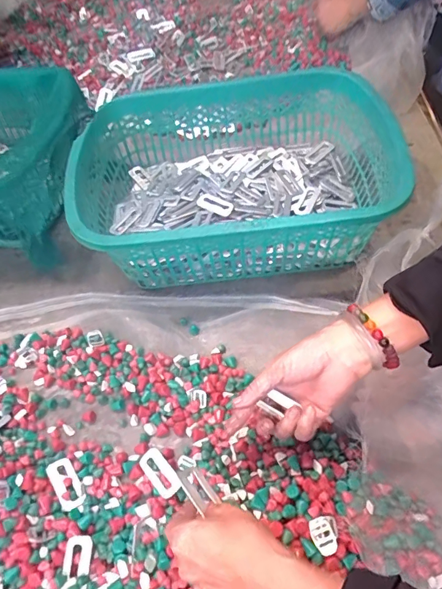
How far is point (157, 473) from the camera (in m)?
0.502
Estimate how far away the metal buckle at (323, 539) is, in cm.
43.9
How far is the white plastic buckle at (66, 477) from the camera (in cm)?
50.2
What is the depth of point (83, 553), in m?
0.449
